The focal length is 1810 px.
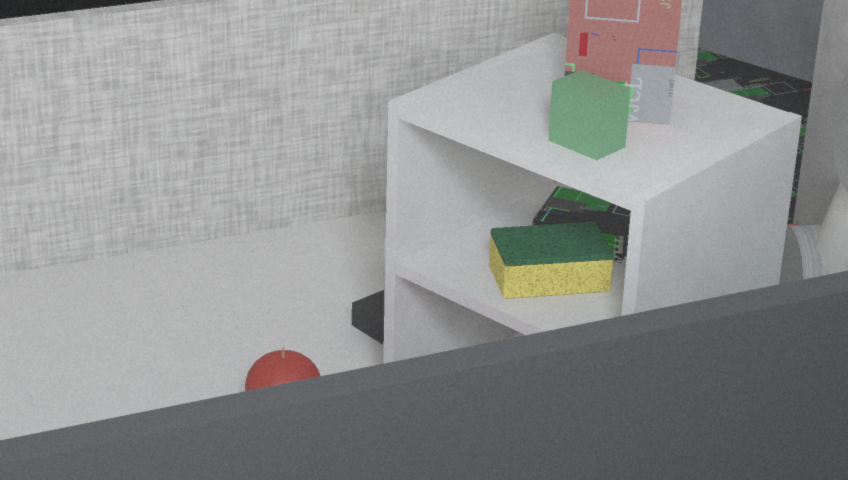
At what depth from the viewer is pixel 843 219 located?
63.27 inches

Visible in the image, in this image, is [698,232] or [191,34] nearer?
[698,232]

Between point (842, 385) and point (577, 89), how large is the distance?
1.678 ft

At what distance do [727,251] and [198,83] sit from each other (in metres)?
0.67

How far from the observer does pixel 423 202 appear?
1.66 metres

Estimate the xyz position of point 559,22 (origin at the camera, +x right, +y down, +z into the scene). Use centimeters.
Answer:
(15.8, -25.4, 210.7)

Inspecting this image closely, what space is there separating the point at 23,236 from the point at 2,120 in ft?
0.46

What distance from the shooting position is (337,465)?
916 millimetres

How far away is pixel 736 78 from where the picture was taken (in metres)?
4.81

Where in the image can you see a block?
(589, 114)

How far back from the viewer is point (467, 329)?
1.79 m

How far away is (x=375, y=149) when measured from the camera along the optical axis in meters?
2.08

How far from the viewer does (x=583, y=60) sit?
154.8 centimetres

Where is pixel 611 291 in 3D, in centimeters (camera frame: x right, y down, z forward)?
(16.8, 4.6, 162.2)

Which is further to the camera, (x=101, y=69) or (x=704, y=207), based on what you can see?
(x=101, y=69)

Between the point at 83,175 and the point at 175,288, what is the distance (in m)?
0.16

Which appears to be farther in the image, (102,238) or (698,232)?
(102,238)

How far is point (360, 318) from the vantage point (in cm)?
187.5
